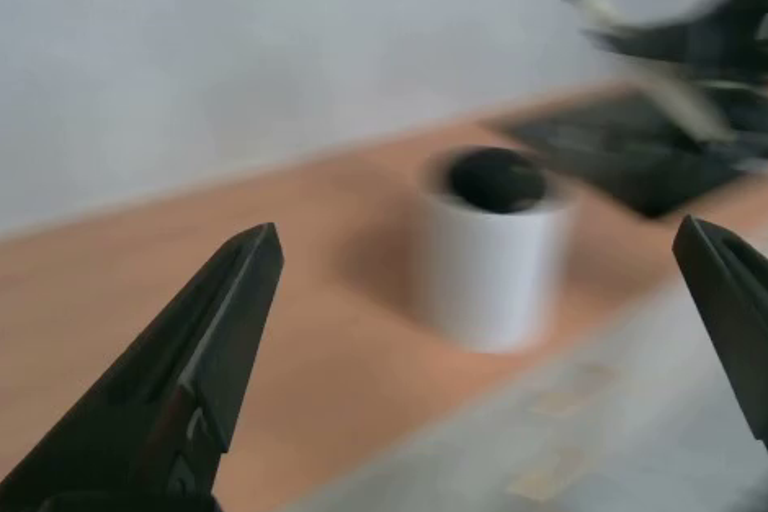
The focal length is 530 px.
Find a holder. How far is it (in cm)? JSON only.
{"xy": [491, 272], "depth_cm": 53.5}
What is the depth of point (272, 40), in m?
0.82
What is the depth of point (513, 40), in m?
1.14
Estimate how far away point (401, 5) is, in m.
0.93
